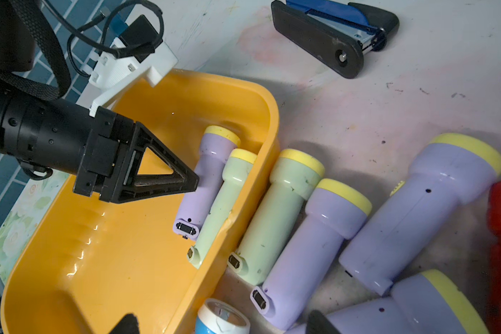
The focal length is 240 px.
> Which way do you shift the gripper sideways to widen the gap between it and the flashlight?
left
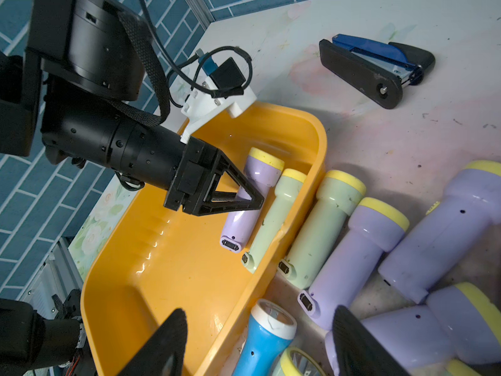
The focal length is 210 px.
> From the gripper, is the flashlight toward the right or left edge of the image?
right
